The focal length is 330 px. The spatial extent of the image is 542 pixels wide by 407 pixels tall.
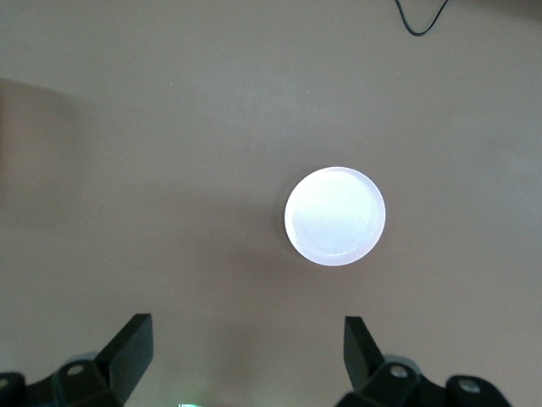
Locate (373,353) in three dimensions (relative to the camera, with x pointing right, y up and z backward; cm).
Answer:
(3.6, -5.3, -11.6)

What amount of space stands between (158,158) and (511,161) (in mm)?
648

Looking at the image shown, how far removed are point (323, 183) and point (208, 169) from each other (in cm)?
21.0

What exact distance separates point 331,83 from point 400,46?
13.3 centimetres

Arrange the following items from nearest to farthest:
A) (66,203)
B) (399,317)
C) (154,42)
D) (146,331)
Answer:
(146,331)
(154,42)
(66,203)
(399,317)

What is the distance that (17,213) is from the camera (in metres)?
0.61

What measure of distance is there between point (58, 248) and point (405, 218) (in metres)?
0.66

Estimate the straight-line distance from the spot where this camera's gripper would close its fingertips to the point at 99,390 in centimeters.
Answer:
7.8

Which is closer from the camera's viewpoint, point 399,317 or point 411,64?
point 411,64

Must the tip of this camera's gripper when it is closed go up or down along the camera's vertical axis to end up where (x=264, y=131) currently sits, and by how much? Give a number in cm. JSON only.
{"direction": "up", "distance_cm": 19.2}

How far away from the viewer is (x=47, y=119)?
22.84 inches

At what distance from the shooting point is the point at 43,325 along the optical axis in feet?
2.13

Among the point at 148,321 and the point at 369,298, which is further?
the point at 369,298

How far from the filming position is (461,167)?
0.60 metres

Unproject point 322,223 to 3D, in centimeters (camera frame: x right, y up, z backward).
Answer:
(9.1, -3.4, -61.0)

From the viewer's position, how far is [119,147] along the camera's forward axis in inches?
23.23

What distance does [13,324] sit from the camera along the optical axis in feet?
2.13

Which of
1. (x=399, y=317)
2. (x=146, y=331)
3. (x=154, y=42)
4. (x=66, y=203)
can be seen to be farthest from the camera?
(x=399, y=317)

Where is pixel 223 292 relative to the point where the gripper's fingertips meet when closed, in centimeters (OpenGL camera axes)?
(-8.7, -11.3, -47.7)

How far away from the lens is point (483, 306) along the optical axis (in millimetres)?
652

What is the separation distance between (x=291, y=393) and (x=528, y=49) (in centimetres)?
78.9

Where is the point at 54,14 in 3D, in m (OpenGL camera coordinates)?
(-0.370, 0.321, -0.550)

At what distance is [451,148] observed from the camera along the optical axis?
1.953 feet

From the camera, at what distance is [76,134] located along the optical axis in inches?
23.04

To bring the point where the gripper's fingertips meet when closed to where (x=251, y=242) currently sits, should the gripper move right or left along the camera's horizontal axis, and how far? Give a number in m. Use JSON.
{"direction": "left", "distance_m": 0.029}

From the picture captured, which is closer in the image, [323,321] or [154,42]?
[154,42]

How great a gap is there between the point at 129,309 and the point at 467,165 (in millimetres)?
702
